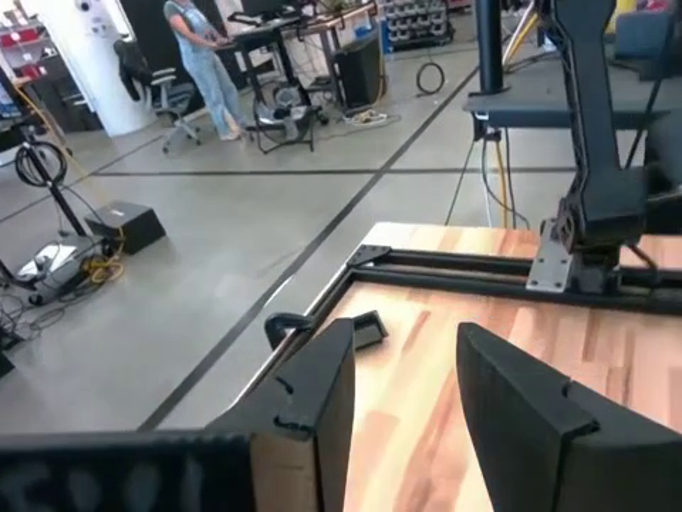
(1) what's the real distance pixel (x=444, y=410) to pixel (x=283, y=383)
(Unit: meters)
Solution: They're about 0.48 m apart.
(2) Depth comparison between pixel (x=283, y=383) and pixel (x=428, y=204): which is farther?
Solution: I think pixel (x=428, y=204).
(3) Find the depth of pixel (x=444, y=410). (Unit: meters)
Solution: Close to 0.51 m.
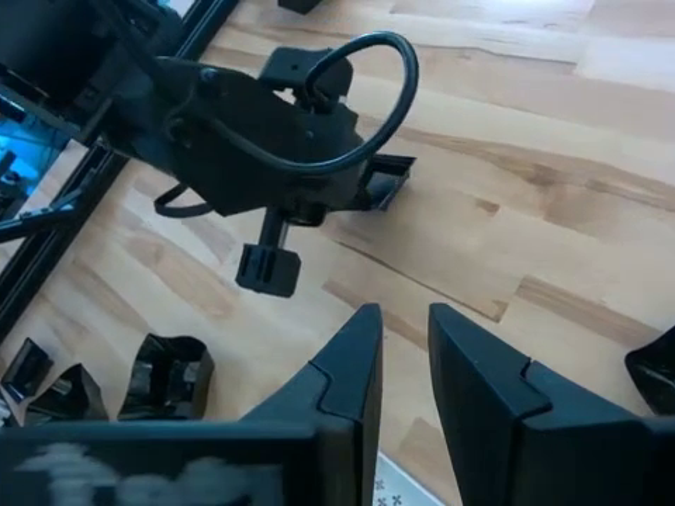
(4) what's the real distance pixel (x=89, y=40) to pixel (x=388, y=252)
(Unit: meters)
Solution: They're about 0.26 m apart.
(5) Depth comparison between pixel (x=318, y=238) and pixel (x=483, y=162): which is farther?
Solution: I think pixel (x=318, y=238).
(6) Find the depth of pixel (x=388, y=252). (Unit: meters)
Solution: Close to 0.40 m.
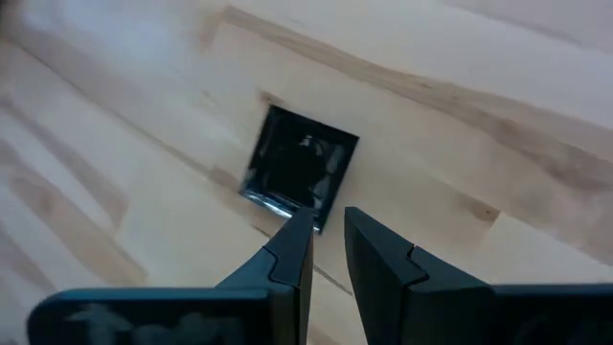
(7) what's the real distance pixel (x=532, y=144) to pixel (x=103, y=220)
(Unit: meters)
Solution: They're about 0.33 m apart.
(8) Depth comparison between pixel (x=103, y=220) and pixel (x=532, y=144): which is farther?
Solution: I think pixel (x=103, y=220).
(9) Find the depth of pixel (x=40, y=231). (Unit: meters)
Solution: Close to 0.32 m.
